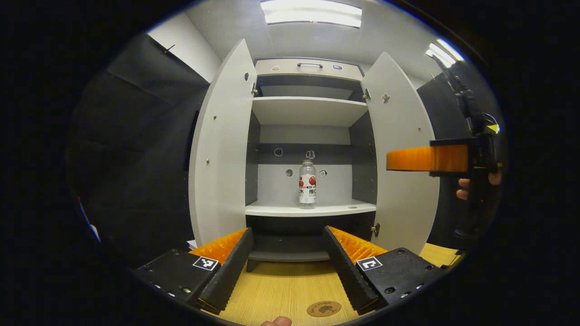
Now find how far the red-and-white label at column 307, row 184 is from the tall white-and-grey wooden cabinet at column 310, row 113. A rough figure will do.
331 mm

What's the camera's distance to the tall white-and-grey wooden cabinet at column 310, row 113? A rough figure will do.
562 mm

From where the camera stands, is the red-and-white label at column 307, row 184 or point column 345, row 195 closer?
The red-and-white label at column 307, row 184

